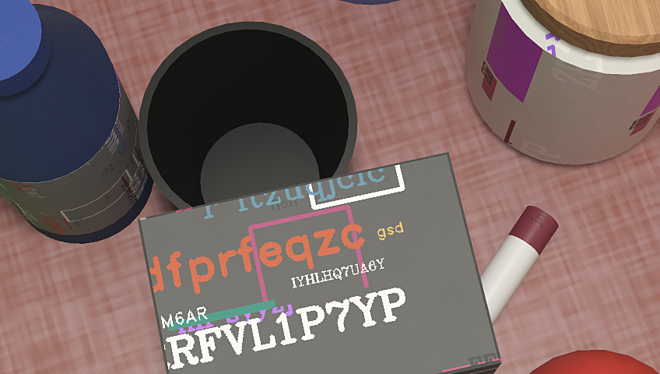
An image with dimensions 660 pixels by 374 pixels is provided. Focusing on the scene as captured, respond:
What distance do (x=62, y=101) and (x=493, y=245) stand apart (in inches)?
7.49

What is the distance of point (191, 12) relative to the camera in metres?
0.576

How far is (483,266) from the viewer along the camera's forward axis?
0.547 m

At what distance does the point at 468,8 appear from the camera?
57.5 centimetres

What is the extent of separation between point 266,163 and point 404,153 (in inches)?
2.15

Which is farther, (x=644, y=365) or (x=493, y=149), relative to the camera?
(x=493, y=149)

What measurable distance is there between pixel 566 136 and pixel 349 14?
0.362 ft

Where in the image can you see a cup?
(245,114)

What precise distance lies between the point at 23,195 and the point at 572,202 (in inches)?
8.34

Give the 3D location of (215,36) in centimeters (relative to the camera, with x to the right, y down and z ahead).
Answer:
(-4.0, -5.3, 49.3)

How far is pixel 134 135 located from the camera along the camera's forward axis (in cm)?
50.4

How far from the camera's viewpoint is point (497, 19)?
47.2 centimetres

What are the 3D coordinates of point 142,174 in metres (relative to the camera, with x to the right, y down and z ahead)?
(-0.071, -0.005, 0.532)

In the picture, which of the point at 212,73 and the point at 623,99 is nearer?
the point at 623,99

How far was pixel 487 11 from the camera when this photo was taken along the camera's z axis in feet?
1.585

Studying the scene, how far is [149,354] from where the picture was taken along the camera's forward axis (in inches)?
21.22

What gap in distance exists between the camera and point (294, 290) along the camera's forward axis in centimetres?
37.8
